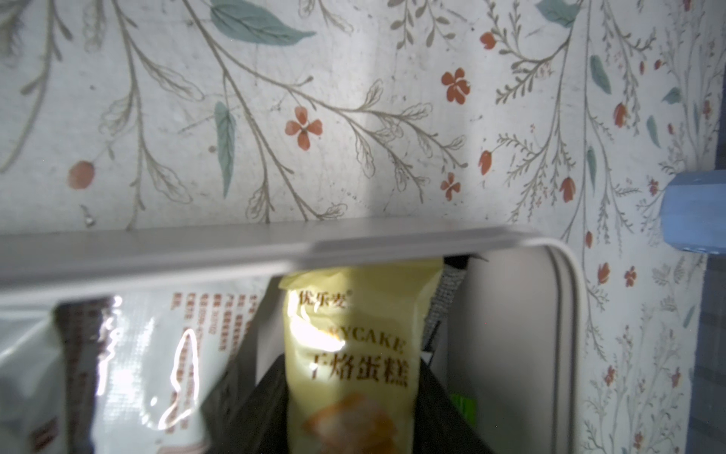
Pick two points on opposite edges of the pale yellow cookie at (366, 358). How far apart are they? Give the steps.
Real span ~ 3.7 cm
Endpoints: (284, 363), (419, 356)
Span in the image = sqrt((419 - 284)**2 + (363 - 356)**2) = 135 px
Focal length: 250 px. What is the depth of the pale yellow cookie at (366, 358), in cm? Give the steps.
Depth = focal length * real span / span in the image = 250 * 3.7 / 135 = 6.9 cm
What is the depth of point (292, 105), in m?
0.10
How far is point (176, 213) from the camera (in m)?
0.09
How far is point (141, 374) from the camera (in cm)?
6.6
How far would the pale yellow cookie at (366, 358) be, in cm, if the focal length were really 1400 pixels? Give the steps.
Depth = focal length * real span / span in the image = 1400 * 3.7 / 135 = 38.4 cm
